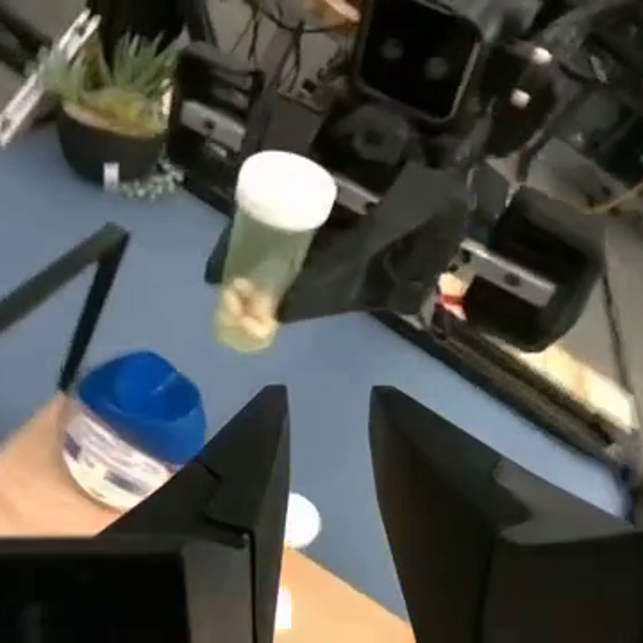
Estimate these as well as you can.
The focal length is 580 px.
**Question:** does the gripper need to shift right to line up with the blue bottle at pixel <134, 425>
A) No B) Yes
**Answer:** A) No

**Question:** Q: how far are the fingertips from the held bottle at pixel <261, 249>?
A) 0.015 metres B) 0.007 metres C) 0.032 metres D) 0.067 metres
**Answer:** D) 0.067 metres

**Question:** How far does the arm still need to advance before the fingertips are even with the blue bottle at pixel <134, 425>?
A) 0.068 metres B) 0.136 metres
**Answer:** B) 0.136 metres

